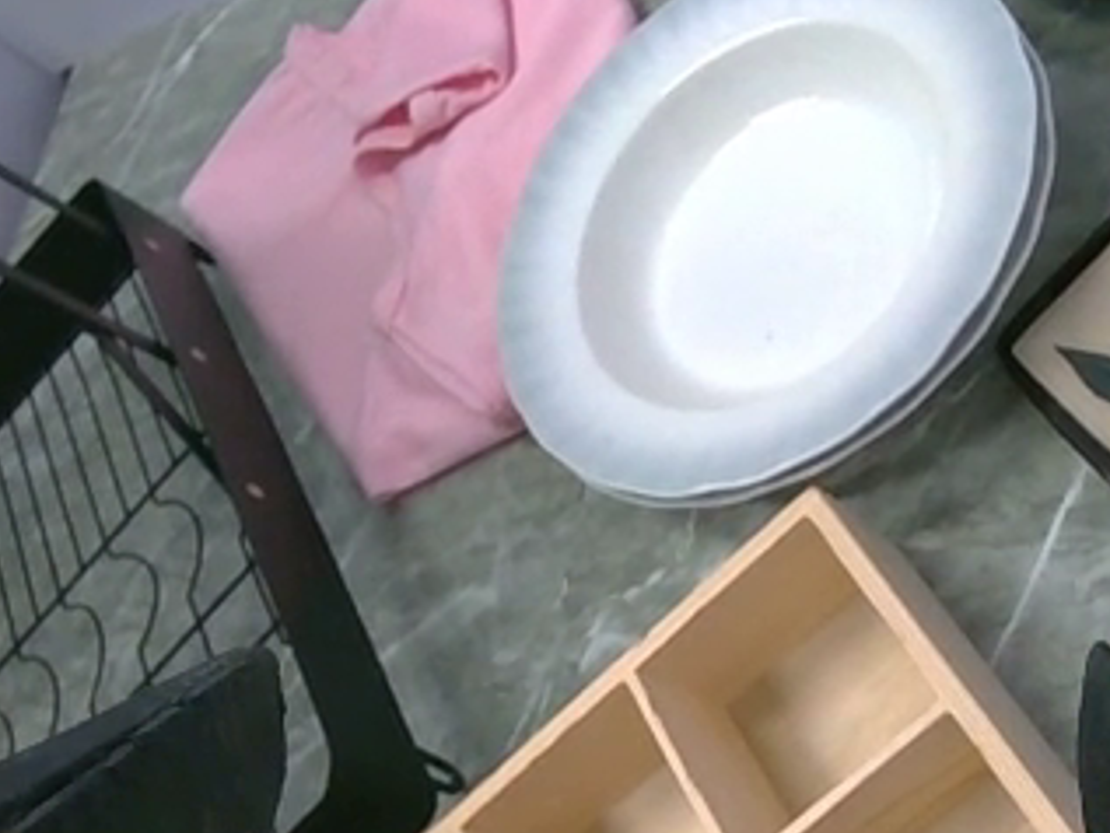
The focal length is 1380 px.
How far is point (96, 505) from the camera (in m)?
0.672
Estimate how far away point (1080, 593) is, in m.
0.400
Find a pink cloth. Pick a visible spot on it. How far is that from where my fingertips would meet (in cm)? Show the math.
Where the fingertips would meet: at (669, 686), depth ≈ 14.9 cm
Pink cloth: at (355, 197), depth ≈ 65.3 cm
Forward = object depth - fingertip depth = 65.3 - 14.9 = 50.4 cm
Right of the fingertips ≈ -16.8 cm
Down from the fingertips ≈ -16.9 cm
Distance = sqrt(forward^2 + right^2 + down^2) = sqrt(50.4^2 + (-16.8)^2 + (-16.9)^2) = 55.7 cm
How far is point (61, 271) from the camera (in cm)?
69.4
